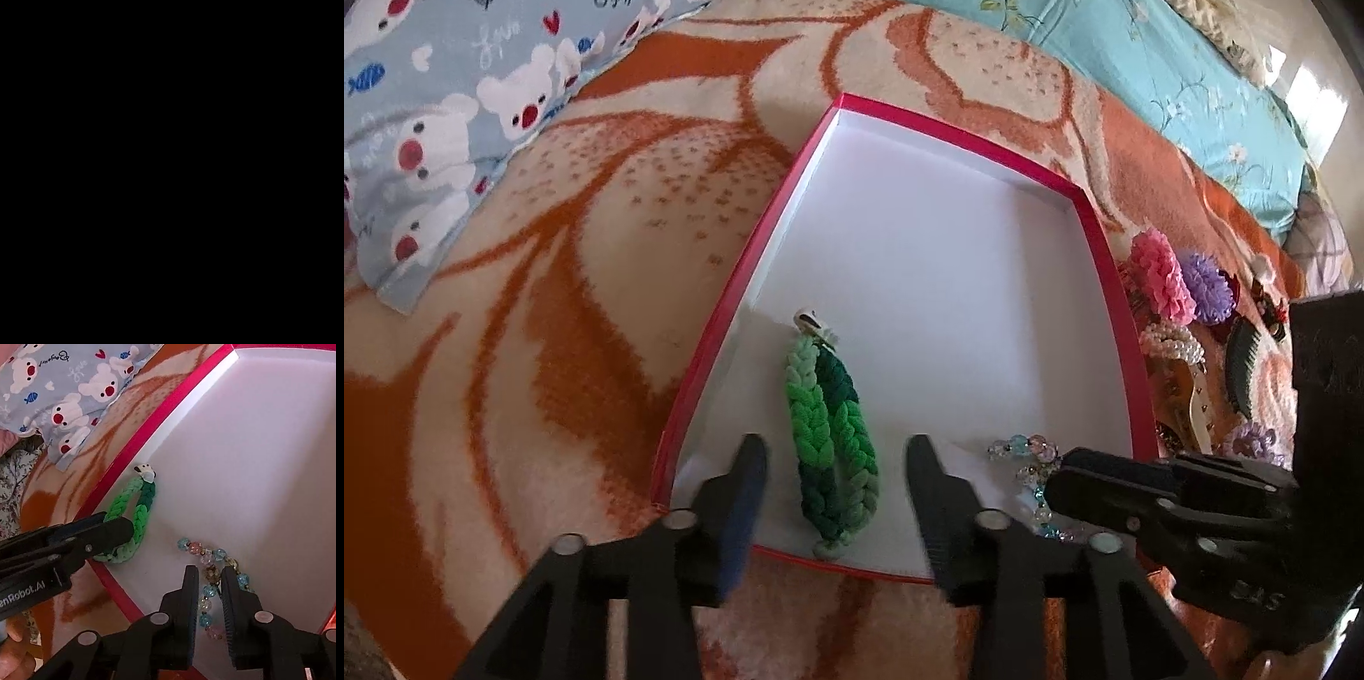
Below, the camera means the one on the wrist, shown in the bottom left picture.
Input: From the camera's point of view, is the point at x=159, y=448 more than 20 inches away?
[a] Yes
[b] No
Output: [b] No
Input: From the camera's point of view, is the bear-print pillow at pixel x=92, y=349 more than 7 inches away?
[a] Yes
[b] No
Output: [a] Yes
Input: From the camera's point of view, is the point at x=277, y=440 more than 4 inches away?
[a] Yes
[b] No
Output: [a] Yes
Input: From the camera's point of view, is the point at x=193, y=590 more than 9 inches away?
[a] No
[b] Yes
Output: [a] No
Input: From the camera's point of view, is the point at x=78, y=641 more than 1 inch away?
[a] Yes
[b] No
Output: [a] Yes
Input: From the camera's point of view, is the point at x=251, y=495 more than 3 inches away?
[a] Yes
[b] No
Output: [a] Yes
